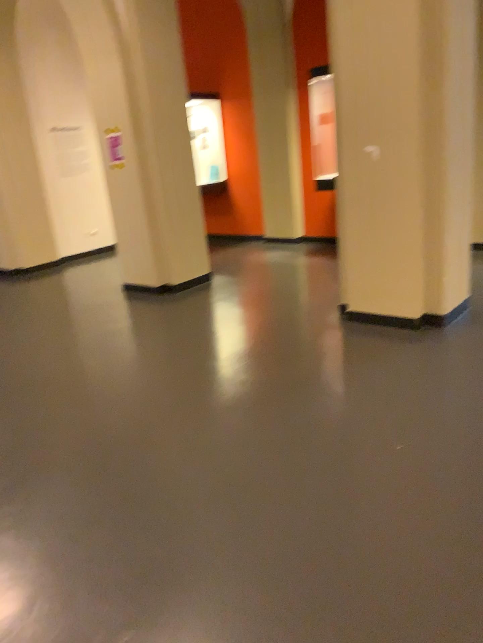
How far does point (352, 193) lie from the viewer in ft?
12.5

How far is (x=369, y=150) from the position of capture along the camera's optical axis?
3637 mm

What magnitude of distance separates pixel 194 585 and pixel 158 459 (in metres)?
0.83

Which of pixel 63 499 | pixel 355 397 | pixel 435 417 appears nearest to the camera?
pixel 63 499

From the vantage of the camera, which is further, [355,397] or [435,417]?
[355,397]

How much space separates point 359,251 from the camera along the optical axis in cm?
391

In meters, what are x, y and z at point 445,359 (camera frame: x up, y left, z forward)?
(-0.28, -1.28, 3.35)

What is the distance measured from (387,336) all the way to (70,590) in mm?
2676

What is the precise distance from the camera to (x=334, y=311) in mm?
4473

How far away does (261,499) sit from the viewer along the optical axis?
7.26 ft

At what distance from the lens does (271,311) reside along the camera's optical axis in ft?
15.3

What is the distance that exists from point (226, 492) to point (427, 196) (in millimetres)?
2457

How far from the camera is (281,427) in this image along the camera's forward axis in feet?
9.05

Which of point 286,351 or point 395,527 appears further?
point 286,351

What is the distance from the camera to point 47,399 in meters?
3.38

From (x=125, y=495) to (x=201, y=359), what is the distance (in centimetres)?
151

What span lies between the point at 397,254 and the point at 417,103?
3.21 ft

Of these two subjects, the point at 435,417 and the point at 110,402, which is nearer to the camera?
the point at 435,417

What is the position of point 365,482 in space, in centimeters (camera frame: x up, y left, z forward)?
(-71, -52, 225)

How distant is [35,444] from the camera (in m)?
2.85

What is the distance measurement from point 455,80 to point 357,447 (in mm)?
2603

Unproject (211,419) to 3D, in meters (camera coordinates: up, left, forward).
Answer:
(-0.57, 0.16, 2.90)

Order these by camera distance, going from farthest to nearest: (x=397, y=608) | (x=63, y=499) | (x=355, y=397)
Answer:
(x=355, y=397) > (x=63, y=499) > (x=397, y=608)
